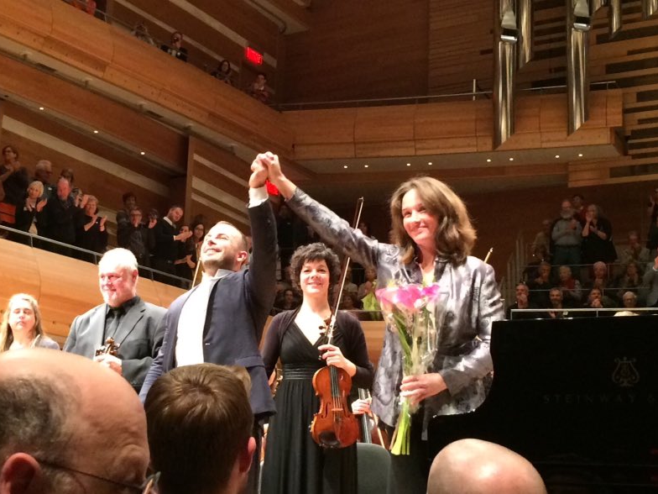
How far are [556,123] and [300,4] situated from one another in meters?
5.83

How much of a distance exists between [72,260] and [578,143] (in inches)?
312

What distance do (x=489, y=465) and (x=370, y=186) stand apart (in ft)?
49.2

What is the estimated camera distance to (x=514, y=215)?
16.7 m

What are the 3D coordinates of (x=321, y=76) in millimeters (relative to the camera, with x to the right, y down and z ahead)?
(-136, -3239, 17362)

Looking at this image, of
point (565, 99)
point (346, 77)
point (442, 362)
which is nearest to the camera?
point (442, 362)

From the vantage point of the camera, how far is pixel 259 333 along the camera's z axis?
11.4 ft

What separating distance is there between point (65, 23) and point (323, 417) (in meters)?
8.92

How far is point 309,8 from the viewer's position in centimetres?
1776

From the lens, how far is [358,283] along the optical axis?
14174mm

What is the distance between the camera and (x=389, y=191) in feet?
53.7

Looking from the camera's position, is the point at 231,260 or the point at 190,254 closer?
the point at 231,260

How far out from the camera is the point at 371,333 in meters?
13.2

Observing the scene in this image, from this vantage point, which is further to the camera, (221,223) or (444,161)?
(444,161)

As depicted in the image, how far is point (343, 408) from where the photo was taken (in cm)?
381

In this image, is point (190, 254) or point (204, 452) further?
point (190, 254)

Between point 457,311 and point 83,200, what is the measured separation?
340 inches

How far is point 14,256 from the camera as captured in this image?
32.5ft

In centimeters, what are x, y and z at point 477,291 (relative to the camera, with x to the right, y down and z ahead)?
(46, 14, 287)

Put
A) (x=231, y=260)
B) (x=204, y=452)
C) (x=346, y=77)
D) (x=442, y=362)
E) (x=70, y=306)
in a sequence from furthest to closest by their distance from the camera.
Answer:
(x=346, y=77)
(x=70, y=306)
(x=231, y=260)
(x=442, y=362)
(x=204, y=452)

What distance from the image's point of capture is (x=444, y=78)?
53.5ft

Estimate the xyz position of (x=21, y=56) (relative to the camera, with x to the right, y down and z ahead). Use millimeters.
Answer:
(-3908, -2416, 11533)

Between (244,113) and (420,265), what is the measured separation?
461 inches
